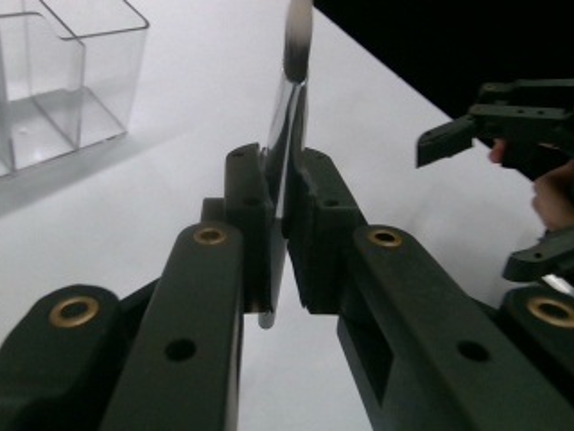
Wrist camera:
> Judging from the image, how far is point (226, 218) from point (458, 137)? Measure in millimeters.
228mm
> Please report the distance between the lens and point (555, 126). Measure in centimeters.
24.3cm
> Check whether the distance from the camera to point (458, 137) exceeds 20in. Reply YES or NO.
NO
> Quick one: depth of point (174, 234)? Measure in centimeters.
24.5cm
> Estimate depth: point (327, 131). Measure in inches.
15.5in
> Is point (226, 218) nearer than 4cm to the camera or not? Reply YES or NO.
NO
